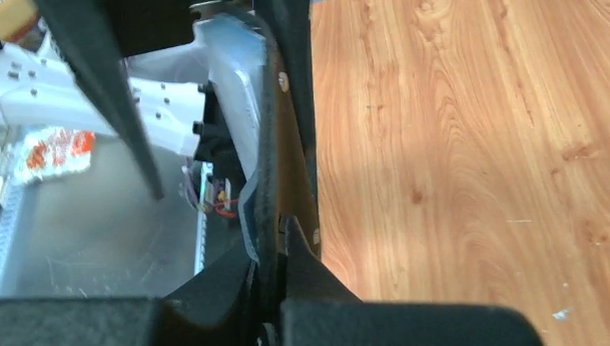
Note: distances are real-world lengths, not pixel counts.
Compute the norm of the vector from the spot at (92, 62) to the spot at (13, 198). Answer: 68.6cm
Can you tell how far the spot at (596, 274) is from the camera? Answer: 40.2cm
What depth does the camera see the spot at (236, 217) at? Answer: 54.3cm
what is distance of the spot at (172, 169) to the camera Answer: 61.1cm
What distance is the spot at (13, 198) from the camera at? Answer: 69.2cm
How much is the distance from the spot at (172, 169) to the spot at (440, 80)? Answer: 38.1cm
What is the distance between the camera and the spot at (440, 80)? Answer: 53.9cm
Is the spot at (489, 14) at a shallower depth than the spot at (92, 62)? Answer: no
